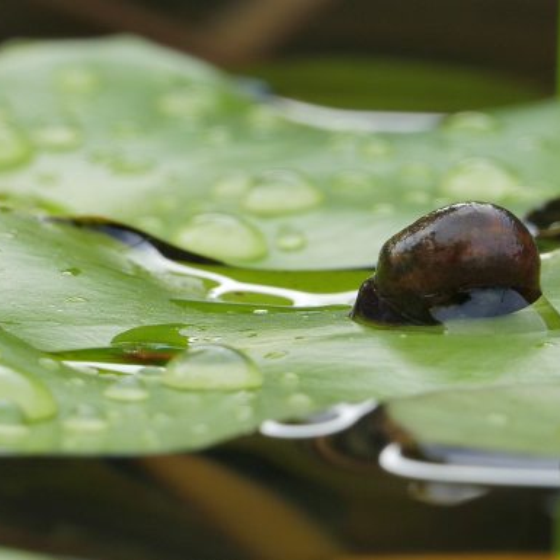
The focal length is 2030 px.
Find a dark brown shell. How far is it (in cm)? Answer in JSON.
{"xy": [453, 268], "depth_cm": 16.9}
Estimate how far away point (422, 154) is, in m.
0.223
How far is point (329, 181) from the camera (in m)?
0.214
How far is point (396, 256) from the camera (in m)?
0.170
